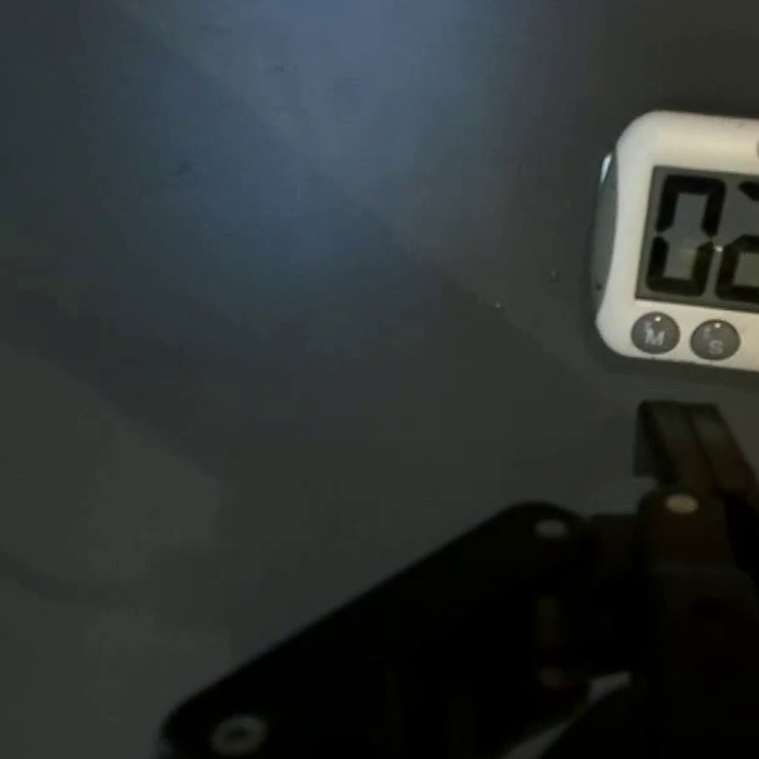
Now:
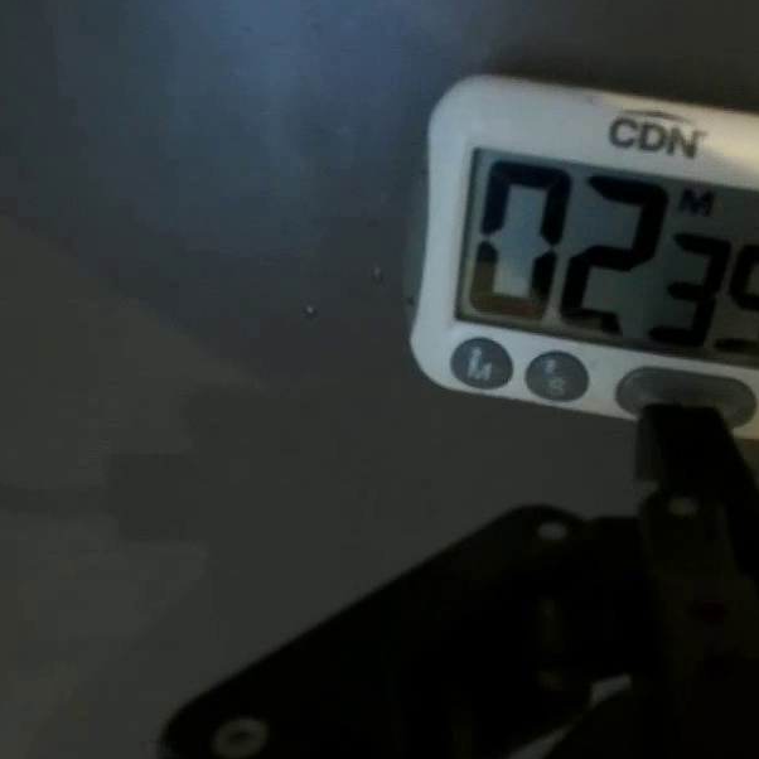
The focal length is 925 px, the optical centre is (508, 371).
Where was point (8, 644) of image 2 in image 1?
[226, 610]
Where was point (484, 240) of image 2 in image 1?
[658, 235]
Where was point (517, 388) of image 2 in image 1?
[682, 351]
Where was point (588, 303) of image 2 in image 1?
[738, 280]
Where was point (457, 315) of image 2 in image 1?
[636, 295]
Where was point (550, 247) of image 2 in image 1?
[709, 239]
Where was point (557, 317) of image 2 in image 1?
[714, 293]
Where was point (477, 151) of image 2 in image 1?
[655, 168]
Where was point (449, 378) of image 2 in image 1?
[628, 346]
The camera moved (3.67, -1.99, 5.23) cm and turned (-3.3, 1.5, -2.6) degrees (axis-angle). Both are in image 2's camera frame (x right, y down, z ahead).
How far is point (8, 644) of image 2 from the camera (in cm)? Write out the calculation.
Match in image 1: (226, 610)
Lens distortion: small
Corrected for the turn = (226, 610) rotated by (3.3, -1.5, 2.6) degrees = (194, 542)
Shift in x = 194 − 8 = 186 px
Pixels from centre = 194 − 508 = -314 px
Depth = (focal length × move right − pixels from centre × move ahead) ÷ shift = (925 × 3.67 − (-314) × 5.23) ÷ 186 = (3394.75 − (-1642.22)) ÷ 186 = 5036.97 ÷ 186 = 27.1 cm
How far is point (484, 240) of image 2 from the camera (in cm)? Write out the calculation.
Match in image 1: (658, 235)
Lens distortion: small
Corrected for the turn = (658, 235) rotated by (3.3, -1.5, 2.6) degrees = (642, 187)
Shift in x = 642 − 484 = 158 px
Pixels from centre = 642 − 508 = 134 px
Depth = (focal length × move right − pixels from centre × move ahead) ÷ shift = (925 × 3.67 − 134 × 5.23) ÷ 158 = (3394.75 − 700.82) ÷ 158 = 2693.93 ÷ 158 = 17.1 cm
